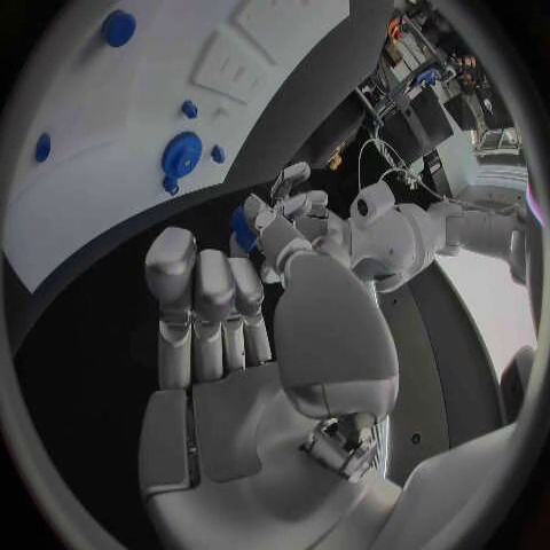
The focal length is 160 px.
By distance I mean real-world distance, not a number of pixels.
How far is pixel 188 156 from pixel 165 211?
0.12 meters

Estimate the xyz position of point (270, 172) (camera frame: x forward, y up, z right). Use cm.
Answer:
(57.5, 33.3, 0.2)

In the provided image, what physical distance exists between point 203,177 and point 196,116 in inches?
5.63

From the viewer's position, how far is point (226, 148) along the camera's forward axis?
0.24 metres

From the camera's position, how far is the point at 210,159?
0.23 m

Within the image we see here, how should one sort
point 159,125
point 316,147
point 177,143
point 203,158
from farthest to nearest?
point 316,147 > point 203,158 > point 177,143 > point 159,125

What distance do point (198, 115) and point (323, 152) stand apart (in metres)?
1.41

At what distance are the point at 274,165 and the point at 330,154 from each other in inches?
43.47

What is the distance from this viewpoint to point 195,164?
186 millimetres

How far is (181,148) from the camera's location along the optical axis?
15.1 centimetres

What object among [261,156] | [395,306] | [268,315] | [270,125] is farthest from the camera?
[395,306]

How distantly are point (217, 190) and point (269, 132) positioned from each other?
6.96 inches

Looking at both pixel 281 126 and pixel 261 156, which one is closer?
pixel 281 126

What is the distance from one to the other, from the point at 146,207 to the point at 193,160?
97 mm

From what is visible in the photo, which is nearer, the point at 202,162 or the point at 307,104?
the point at 202,162

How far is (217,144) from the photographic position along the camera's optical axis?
0.22 meters

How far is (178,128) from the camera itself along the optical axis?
134 millimetres

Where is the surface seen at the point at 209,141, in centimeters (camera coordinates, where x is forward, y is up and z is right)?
(19.6, 16.7, -9.6)

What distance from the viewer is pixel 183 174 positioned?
181 millimetres

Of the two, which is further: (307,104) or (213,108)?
(307,104)

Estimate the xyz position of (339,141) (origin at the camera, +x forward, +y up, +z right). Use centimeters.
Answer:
(111.4, 96.2, 62.4)

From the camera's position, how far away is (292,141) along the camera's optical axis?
0.46 meters

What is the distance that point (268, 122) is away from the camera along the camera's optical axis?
27.4 cm
